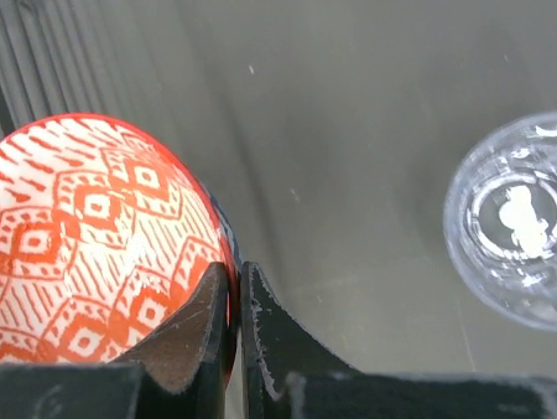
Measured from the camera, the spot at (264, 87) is 31cm away.
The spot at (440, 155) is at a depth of 28cm.
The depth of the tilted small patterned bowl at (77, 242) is 18cm.
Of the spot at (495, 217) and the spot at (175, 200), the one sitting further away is the spot at (495, 217).
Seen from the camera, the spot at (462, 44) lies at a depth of 28cm.
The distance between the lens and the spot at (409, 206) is 29cm.
